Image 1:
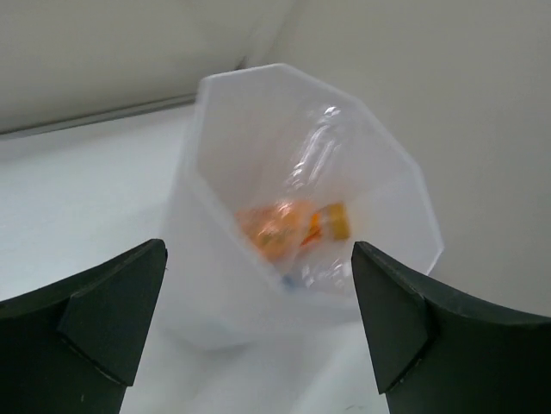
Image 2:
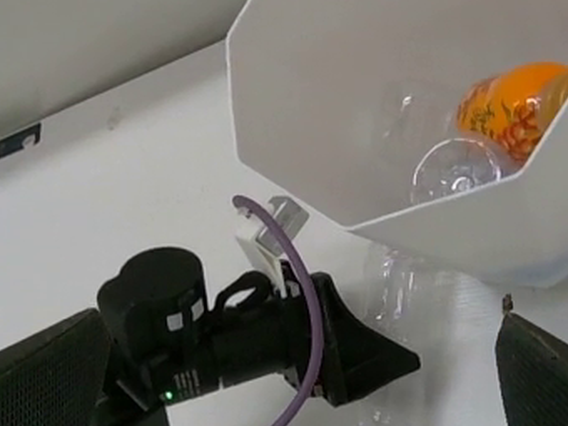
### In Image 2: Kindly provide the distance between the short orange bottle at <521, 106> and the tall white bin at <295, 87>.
14.2 centimeters.

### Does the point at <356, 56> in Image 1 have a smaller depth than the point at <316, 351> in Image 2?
No.

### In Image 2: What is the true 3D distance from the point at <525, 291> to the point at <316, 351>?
19.6 centimeters.

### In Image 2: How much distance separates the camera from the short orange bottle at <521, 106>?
38.1 centimeters.

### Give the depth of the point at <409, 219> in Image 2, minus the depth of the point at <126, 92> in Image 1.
-22.9 centimeters.

